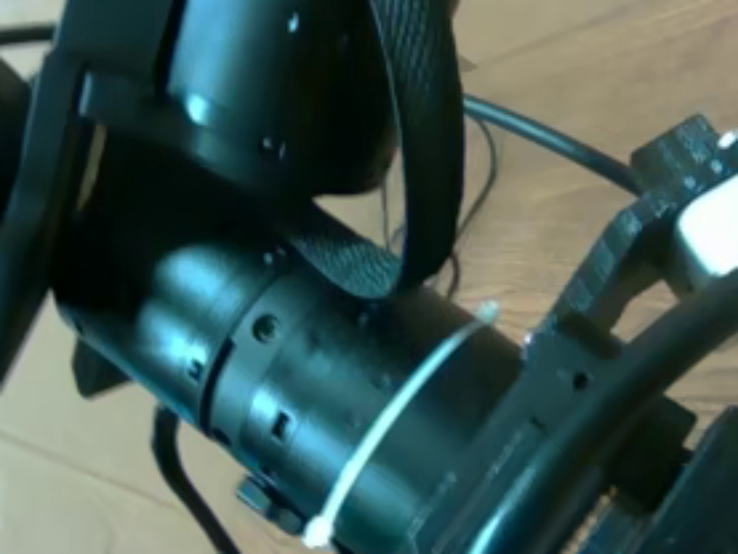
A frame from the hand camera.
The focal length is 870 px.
**Question:** Does the camera see the point at [67, 470] at a greater distance than the point at [414, 467]? (Y/N)
**Answer:** Y

**Question:** How much distance lies between the point at [414, 467] and the point at [214, 206], point to point? I need it in centimetres. Tell me briefly.
**Answer:** Just about 6.9 cm.

**Question:** I'm trying to figure out how much farther back the point at [214, 206] is than the point at [563, 424]. Any idea? I need it in centimetres. Tell me briefly.
**Answer:** About 10.6 cm.

